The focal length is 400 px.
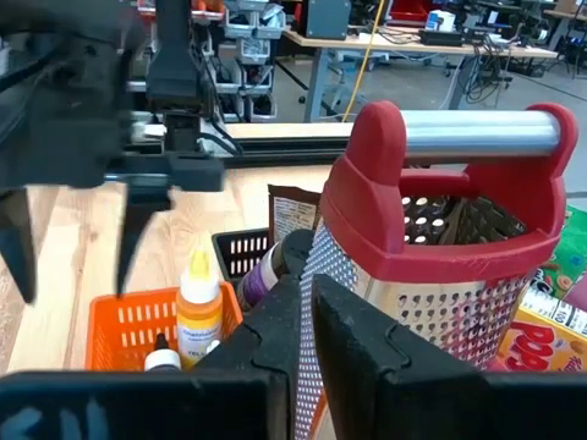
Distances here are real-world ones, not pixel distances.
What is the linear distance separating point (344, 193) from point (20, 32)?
17.7 centimetres

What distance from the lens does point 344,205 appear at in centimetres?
19.8

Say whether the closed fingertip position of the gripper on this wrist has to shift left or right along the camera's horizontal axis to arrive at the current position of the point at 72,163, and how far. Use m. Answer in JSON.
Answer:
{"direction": "left", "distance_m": 0.103}

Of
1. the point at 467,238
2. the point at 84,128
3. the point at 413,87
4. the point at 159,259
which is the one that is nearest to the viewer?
the point at 84,128

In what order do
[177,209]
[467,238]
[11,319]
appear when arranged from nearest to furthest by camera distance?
[467,238]
[11,319]
[177,209]

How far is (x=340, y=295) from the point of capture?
0.298 ft

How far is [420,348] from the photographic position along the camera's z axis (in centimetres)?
6.6

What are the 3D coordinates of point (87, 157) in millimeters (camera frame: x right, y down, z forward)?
(-94, -29, 173)

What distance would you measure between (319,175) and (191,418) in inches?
24.30

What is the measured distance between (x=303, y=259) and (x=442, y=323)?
115mm

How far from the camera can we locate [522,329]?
0.330 metres

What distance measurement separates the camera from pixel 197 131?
591mm

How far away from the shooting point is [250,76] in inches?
83.38

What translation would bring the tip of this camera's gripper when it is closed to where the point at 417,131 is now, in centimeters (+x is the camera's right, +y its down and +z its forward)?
(5.1, -5.8, 6.7)

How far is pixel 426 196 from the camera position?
0.858 feet

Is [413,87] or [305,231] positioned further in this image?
[413,87]

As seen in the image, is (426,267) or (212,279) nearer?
(426,267)

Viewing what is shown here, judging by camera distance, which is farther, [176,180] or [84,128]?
[176,180]

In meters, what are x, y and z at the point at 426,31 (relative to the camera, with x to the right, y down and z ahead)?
(0.788, -1.130, 2.428)

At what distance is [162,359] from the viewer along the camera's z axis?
0.291m

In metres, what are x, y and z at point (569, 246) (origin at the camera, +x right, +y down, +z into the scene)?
(0.216, 0.021, 0.326)

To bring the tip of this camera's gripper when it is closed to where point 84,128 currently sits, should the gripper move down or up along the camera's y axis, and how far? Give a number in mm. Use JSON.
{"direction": "up", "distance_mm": 60}

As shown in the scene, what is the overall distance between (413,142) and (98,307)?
0.256m

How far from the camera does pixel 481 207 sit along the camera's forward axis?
0.247 metres

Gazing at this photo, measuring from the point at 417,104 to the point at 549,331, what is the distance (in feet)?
12.032

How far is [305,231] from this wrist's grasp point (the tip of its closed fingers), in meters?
0.201

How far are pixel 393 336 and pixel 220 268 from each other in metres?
0.333
